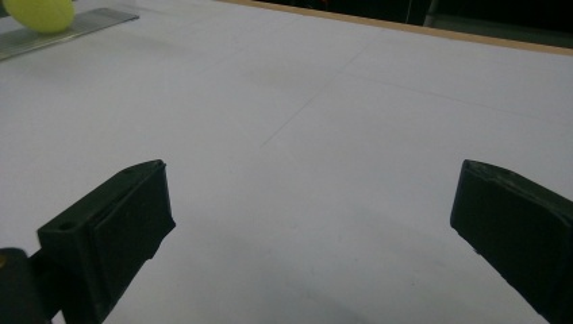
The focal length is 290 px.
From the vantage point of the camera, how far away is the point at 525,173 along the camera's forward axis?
183mm

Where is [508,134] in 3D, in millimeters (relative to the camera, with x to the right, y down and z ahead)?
(164, -21, 213)

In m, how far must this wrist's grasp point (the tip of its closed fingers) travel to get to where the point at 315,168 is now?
0.077

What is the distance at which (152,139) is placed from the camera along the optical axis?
21.2 centimetres

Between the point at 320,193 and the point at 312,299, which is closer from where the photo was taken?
the point at 312,299

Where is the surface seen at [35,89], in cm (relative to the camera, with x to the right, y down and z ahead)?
(-22.9, -6.7, 26.7)

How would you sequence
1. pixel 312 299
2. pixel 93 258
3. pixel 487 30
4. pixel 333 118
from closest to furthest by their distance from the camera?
1. pixel 93 258
2. pixel 312 299
3. pixel 333 118
4. pixel 487 30

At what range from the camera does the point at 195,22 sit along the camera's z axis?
1.348 feet

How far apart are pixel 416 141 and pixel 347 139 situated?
0.161 ft

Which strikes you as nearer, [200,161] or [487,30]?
[200,161]

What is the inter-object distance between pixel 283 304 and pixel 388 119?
0.532 ft

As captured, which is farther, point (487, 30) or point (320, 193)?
point (487, 30)

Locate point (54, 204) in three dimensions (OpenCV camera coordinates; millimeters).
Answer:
(-133, 24, 168)

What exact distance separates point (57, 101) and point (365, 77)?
0.907 feet

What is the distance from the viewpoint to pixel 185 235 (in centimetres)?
15.2

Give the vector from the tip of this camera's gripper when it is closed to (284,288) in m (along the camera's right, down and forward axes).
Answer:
(-0.009, 0.048, 0.019)

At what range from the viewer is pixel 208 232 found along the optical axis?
153 millimetres

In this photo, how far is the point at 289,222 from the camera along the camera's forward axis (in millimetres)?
158

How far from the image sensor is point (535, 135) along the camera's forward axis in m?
0.212

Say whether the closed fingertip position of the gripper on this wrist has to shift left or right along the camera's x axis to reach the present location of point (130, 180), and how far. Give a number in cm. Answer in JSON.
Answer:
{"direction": "left", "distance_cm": 5.0}

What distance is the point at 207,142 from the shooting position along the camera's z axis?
209 mm

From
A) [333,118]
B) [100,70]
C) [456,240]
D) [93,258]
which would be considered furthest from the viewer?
[100,70]

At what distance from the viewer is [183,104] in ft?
0.810

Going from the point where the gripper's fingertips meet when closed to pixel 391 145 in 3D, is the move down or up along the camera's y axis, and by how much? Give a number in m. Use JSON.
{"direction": "up", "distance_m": 0.021}

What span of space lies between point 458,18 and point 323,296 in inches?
64.14

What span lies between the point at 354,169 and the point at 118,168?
153mm

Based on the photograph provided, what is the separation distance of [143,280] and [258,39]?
30.3cm
